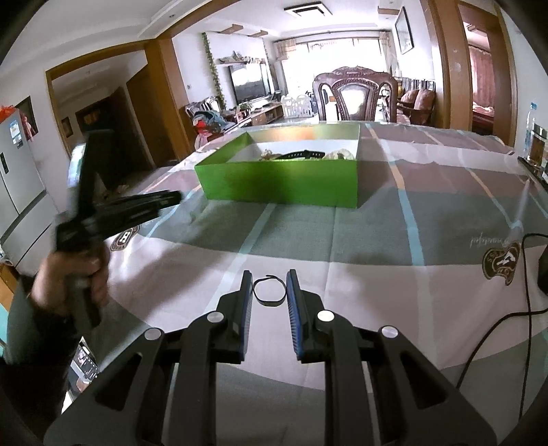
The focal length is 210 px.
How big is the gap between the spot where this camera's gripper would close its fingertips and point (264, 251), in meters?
0.125

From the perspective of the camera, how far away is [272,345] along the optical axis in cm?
16.1

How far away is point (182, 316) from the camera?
199mm

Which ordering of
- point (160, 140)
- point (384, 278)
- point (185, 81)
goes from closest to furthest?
point (384, 278) → point (185, 81) → point (160, 140)

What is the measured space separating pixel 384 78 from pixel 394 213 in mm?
914

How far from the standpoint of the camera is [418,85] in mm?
2094

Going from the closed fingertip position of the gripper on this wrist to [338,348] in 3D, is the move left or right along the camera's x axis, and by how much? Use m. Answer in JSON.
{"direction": "right", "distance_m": 0.021}

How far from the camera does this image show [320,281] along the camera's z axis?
20.4 centimetres

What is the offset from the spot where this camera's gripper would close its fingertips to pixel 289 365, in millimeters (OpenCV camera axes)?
(14, 79, 14)

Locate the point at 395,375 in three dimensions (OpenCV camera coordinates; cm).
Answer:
(3.7, 4.6, 4.2)

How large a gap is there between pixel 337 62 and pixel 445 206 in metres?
5.959

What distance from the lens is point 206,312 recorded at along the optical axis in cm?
20.0

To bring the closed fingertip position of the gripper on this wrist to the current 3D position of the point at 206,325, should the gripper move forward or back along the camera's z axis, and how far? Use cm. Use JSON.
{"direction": "back", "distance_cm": 5.9}

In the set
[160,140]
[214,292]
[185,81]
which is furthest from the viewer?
[160,140]

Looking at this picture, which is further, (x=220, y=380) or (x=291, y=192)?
(x=291, y=192)

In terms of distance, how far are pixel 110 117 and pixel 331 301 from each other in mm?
5242

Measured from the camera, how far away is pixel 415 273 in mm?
178

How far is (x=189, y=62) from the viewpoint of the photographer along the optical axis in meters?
2.694

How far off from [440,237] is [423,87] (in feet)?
10.288

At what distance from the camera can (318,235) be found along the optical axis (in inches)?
10.09

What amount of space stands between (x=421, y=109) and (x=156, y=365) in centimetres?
281.4

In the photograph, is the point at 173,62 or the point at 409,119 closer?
the point at 409,119

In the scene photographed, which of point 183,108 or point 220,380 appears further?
point 183,108

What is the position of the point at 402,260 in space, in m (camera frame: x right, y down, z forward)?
(0.144, 0.040, 0.196)

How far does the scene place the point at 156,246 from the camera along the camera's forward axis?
0.309 meters

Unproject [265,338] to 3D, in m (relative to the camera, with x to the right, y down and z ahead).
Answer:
(-0.005, 0.102, 0.168)

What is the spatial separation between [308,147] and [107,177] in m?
4.759
